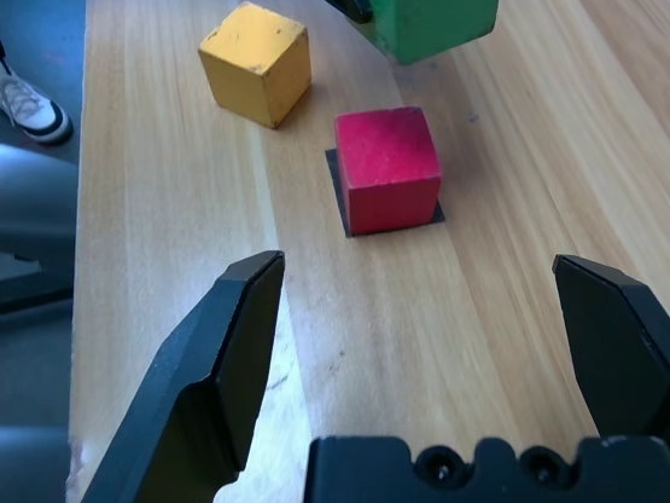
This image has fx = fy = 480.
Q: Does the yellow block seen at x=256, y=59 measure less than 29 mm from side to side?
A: No
